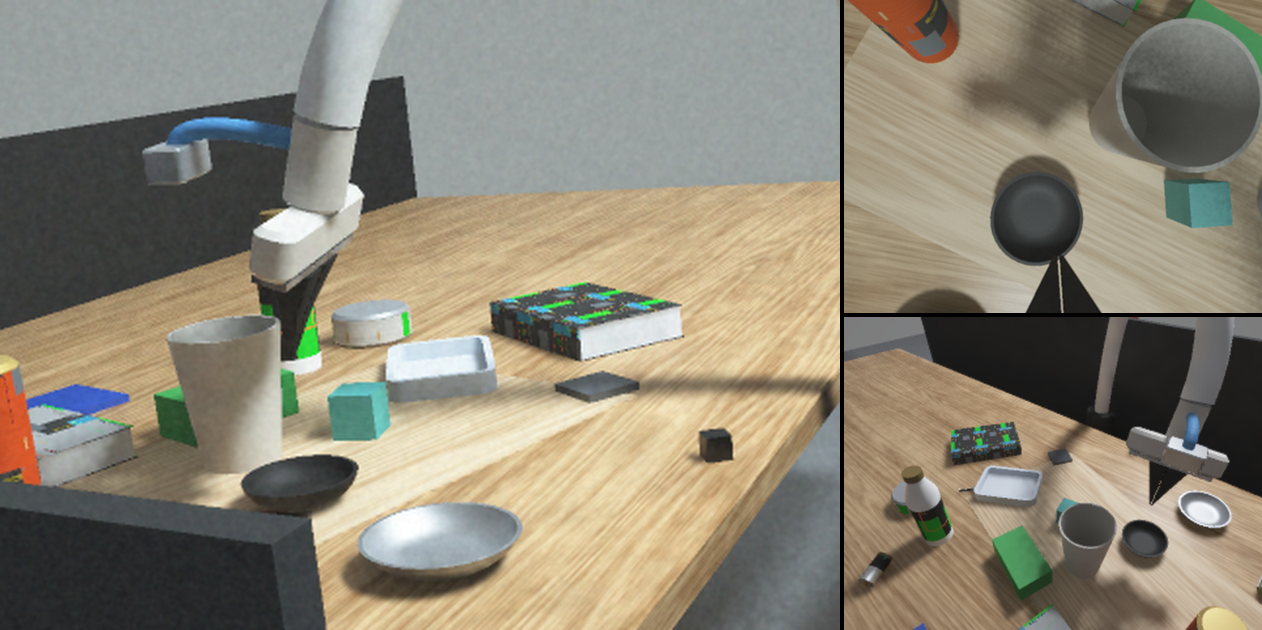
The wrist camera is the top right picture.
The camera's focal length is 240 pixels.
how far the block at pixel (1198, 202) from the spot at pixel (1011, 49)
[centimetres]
22.3 centimetres
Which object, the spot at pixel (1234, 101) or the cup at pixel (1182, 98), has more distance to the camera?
That would be the cup at pixel (1182, 98).
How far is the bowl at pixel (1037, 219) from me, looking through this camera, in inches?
Close to 8.9 inches.
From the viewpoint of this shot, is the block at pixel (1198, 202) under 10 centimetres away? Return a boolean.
false
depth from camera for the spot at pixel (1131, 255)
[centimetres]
The camera is 24.1 centimetres from the spot at pixel (1131, 255).
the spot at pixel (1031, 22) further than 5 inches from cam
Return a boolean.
true
